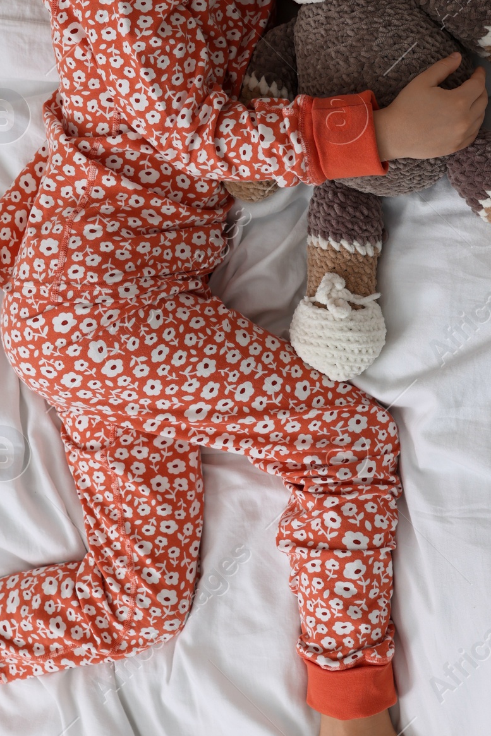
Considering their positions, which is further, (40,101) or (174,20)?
(40,101)

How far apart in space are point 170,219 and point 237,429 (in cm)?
25

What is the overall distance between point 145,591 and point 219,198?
0.45 meters

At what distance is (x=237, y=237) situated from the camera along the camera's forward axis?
1.17 m

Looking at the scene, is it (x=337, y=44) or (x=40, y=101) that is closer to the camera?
(x=337, y=44)

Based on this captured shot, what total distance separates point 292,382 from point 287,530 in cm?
16

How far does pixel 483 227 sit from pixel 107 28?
0.45 meters

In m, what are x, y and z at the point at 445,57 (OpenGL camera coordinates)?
(0.20, 0.31, -0.97)

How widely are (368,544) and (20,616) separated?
39 cm

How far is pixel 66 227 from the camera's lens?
108 cm

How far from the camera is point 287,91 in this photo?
40.8 inches

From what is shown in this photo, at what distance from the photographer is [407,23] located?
960 millimetres

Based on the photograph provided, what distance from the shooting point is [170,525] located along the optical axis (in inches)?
43.3

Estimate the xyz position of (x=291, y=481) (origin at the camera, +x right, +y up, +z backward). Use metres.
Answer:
(0.05, -0.12, -1.10)

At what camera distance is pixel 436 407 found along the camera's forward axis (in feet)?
3.43

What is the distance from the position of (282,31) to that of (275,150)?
169 millimetres

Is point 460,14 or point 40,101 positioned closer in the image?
point 460,14

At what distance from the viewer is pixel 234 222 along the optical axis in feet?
3.83

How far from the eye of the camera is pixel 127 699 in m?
1.12

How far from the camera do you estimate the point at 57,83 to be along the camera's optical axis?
118 centimetres

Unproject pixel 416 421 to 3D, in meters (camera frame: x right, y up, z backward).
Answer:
(0.18, -0.06, -1.07)
